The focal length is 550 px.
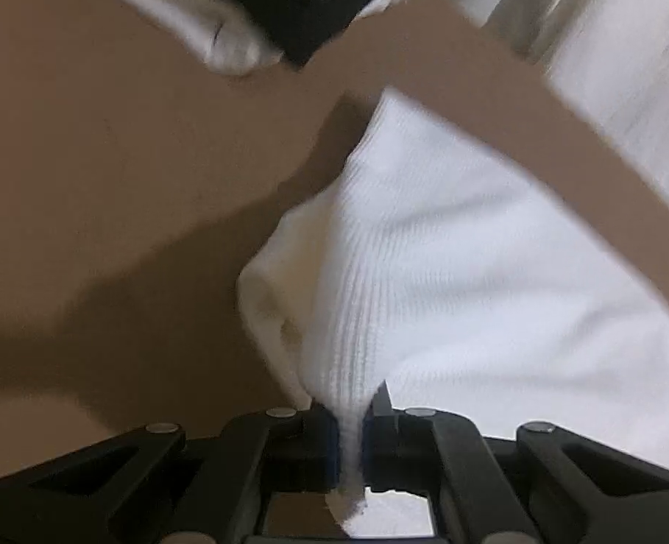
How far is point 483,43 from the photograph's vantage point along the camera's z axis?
0.64 meters

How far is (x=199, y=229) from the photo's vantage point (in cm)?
25.1

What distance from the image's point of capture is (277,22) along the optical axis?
308mm

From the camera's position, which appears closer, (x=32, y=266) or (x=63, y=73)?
(x=32, y=266)

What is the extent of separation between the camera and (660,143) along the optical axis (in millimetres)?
815

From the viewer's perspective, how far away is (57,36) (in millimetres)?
271

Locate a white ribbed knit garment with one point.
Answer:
(457,276)

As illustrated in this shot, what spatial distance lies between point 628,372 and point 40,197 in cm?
34.4

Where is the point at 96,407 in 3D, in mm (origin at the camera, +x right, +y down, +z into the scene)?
(-83, 47, 175)

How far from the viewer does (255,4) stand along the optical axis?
0.30 m

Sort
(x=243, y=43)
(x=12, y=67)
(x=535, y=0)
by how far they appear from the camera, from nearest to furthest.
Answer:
(x=12, y=67)
(x=243, y=43)
(x=535, y=0)

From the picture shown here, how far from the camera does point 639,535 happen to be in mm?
58

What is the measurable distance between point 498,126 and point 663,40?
512 mm

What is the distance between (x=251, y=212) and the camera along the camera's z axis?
0.28 m

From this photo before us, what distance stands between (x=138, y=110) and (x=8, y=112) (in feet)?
0.24

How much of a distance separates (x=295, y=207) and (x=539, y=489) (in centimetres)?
23.0

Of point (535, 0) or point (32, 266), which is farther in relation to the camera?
point (535, 0)

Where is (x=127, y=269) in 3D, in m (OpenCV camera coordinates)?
(-0.085, -0.001, 0.216)
